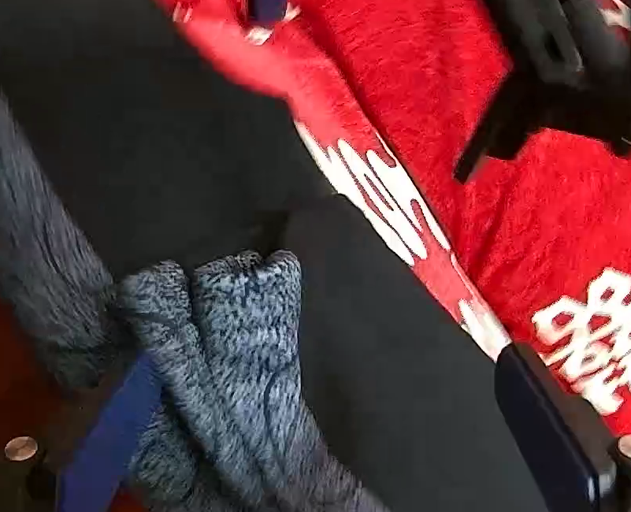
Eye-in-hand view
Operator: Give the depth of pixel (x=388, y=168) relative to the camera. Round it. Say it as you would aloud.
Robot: Fifty-two centimetres.
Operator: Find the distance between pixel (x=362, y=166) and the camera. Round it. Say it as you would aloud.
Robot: Forty-seven centimetres.
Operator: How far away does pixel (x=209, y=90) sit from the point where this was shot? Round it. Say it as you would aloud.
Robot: Twenty-five centimetres.
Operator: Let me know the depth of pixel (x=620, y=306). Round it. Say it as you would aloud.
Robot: Fifty centimetres.
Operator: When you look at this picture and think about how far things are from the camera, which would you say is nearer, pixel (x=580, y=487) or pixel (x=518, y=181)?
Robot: Pixel (x=580, y=487).
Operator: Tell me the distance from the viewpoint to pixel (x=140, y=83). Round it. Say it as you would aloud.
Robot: Twenty-one centimetres.
